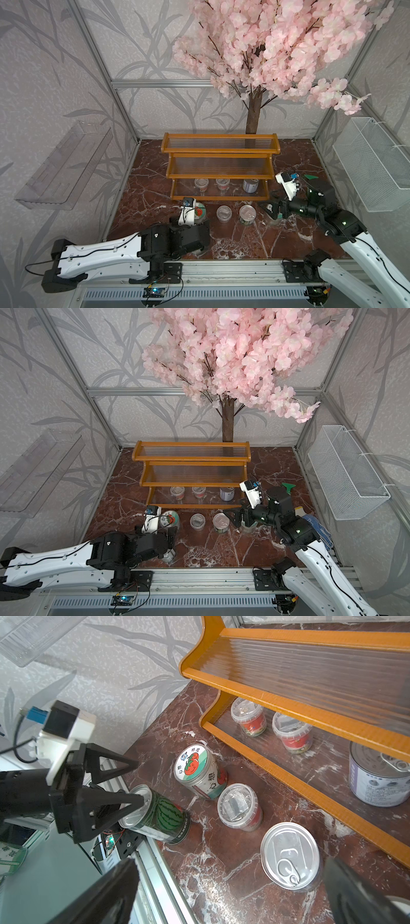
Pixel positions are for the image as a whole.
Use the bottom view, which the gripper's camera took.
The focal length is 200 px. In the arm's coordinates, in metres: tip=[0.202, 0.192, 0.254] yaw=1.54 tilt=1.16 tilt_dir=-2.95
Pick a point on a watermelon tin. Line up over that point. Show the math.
Watermelon tin: pixel (165, 816)
Spot straight below the gripper: (309, 897)
Gap right in the image ≈ -0.220 m
Gap up in the image ≈ 0.114 m
Image right, in the arm's axes = (cos(yaw), sin(yaw)) = (cos(1.54), sin(1.54)) = (0.031, 1.000)
Image up, in the arm's axes = (-sin(yaw), cos(yaw)) = (-1.000, 0.031)
Move = gap right · image right + gap up · image up = -0.220 · (0.031, 1.000) + 0.114 · (-1.000, 0.031) = (-0.121, -0.216) m
Target = tip + move = (0.202, 0.192) + (-0.121, -0.216) = (0.081, -0.024) m
Distance to move = √((-0.121)² + (-0.216)²) = 0.248 m
Lined up before the move (within 0.02 m)? 0.248 ≥ 0.02, so no
